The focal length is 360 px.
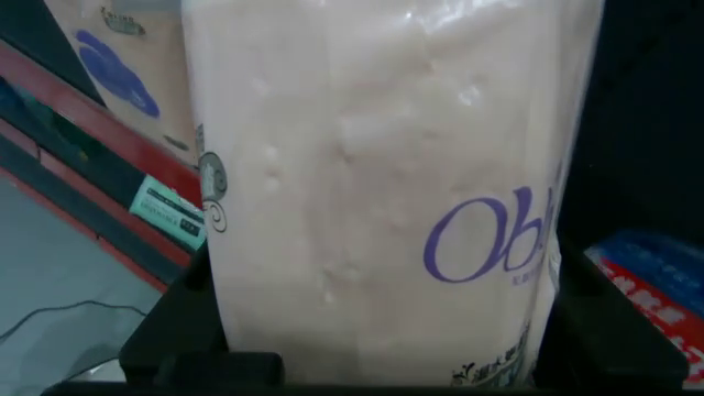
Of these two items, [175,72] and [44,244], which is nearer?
[175,72]

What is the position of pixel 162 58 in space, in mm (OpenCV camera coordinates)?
(-132, -99, 261)

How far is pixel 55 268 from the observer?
1.208m

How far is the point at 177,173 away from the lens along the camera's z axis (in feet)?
1.278

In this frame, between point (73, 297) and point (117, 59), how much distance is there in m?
1.218

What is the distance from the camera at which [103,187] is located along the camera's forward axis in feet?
2.570

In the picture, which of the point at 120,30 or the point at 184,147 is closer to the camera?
the point at 120,30

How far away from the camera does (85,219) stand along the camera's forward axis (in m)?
1.109

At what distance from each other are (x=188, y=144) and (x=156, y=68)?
0.266 ft

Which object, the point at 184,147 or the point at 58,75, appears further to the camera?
the point at 58,75

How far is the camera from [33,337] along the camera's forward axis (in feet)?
3.718

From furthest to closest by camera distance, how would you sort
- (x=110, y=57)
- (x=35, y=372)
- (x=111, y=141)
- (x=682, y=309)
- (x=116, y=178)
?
(x=35, y=372)
(x=116, y=178)
(x=111, y=141)
(x=110, y=57)
(x=682, y=309)

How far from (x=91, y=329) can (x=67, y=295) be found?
14.1 cm

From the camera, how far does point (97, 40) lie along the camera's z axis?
278 millimetres

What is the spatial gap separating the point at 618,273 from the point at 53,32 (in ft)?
1.985

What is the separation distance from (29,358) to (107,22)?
1313mm

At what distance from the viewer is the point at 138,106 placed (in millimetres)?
325

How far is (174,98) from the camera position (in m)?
0.293

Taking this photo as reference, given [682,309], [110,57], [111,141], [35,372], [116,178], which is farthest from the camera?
[35,372]

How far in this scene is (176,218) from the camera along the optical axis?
28.82 inches

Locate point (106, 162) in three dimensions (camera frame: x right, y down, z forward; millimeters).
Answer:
(-513, -74, 780)

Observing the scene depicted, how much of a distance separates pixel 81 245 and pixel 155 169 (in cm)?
109.5

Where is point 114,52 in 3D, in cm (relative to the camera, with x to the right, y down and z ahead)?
(-17.7, -11.1, 28.0)
